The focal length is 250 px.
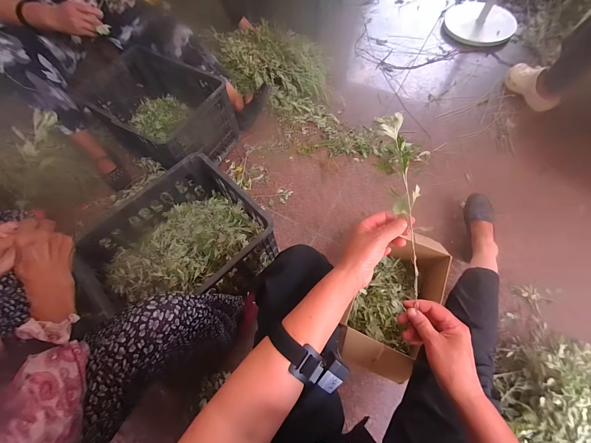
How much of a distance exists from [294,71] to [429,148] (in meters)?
0.66

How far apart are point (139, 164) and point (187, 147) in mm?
295

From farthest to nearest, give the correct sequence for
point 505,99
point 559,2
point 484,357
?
point 559,2 > point 505,99 > point 484,357

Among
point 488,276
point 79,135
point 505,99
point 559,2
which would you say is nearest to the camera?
point 488,276

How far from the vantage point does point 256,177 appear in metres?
1.00

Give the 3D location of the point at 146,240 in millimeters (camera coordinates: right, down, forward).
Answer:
(-432, 55, 737)

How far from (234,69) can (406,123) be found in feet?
2.58

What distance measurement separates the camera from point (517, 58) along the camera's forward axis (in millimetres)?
1179

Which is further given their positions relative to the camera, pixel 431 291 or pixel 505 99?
pixel 505 99

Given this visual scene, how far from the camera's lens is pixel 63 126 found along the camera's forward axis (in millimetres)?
863

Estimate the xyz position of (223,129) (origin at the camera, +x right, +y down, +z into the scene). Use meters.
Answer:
(-0.280, -0.357, 0.991)

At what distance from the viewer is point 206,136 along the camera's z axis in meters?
0.93

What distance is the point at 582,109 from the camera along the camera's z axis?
973mm

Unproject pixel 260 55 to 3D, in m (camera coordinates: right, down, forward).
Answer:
(-0.151, -0.723, 1.112)

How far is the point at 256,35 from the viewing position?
1.17 meters

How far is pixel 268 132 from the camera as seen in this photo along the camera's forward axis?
1.08 m

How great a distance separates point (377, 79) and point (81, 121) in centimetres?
122.5

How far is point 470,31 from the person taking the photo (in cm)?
124.6

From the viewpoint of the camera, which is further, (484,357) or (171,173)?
(171,173)

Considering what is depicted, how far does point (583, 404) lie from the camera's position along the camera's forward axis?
23.27 inches

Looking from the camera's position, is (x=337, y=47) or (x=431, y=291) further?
(x=337, y=47)

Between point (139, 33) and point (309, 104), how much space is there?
27.52 inches

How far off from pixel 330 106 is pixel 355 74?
10.88 inches
